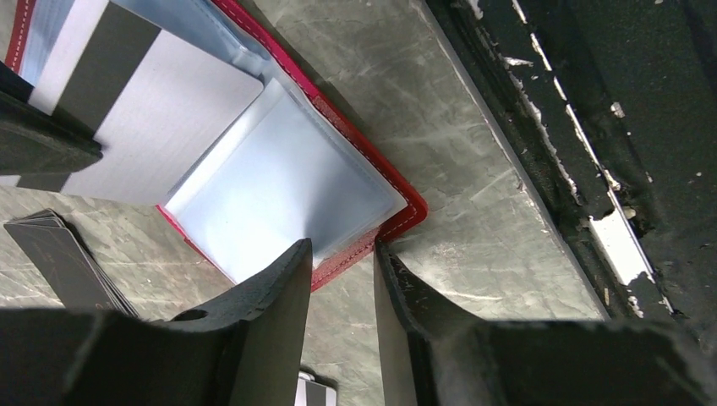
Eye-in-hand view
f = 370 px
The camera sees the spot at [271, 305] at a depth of 3.2 inches.
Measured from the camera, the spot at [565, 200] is 4.7 inches away.
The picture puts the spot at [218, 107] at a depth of 5.0 inches.
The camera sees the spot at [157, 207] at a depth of 7.0 inches.
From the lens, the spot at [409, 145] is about 4.9 inches away.
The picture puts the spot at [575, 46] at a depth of 3.8 inches.
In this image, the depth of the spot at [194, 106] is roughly 4.8 inches.
